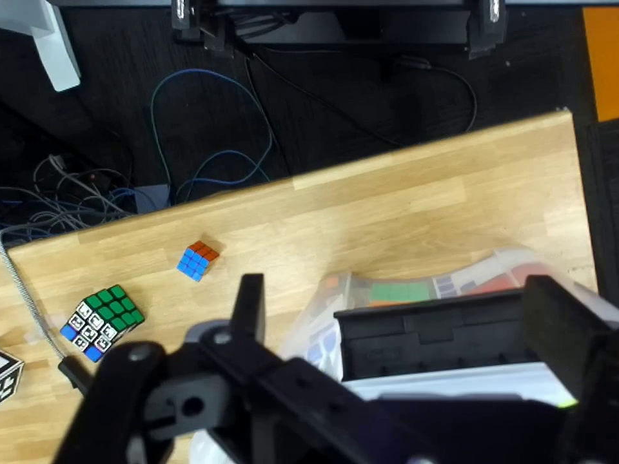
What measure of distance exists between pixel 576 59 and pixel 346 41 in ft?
1.887

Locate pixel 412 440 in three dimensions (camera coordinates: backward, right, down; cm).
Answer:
(-7.4, 1.6, 3.3)

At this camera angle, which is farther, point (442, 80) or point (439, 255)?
point (442, 80)

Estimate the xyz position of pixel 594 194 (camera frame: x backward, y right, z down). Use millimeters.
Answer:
(-1244, 744, -97)

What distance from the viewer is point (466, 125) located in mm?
1225

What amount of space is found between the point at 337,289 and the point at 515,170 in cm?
20.9

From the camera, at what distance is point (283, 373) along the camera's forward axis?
9.4 centimetres

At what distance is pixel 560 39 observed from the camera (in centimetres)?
116.2

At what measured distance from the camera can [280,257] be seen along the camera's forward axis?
523 millimetres

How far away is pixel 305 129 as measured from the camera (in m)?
1.273

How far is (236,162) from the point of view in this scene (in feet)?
4.204

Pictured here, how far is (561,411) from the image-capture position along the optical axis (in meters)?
0.093

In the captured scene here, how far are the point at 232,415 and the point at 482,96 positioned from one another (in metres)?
1.259

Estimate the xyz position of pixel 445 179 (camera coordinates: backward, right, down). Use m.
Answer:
(-0.477, 0.136, -0.053)

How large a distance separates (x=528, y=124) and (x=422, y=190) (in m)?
0.115

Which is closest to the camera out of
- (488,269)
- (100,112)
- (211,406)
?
(211,406)

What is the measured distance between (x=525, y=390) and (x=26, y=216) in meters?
1.495

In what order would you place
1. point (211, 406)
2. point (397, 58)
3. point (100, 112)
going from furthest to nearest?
1. point (100, 112)
2. point (397, 58)
3. point (211, 406)

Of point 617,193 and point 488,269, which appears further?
point 617,193

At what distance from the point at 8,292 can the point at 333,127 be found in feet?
2.882

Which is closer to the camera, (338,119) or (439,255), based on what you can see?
(439,255)

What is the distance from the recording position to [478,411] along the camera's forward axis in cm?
9.3

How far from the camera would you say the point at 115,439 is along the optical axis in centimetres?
8.2
